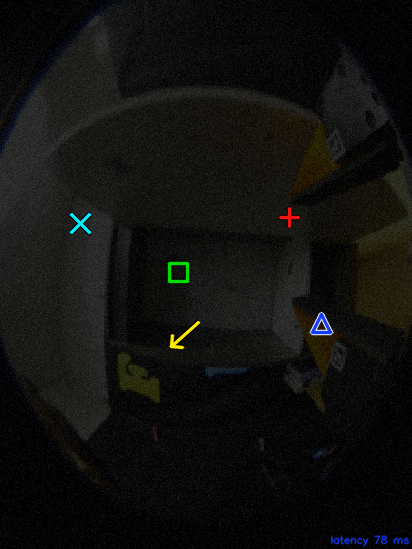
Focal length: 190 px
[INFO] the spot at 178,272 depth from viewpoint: 31.0 inches.
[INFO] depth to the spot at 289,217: 12.8 inches.
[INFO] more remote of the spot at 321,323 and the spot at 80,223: The spot at 80,223.
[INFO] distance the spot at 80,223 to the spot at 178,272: 47.8 inches.
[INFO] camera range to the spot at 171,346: 20.3 inches.
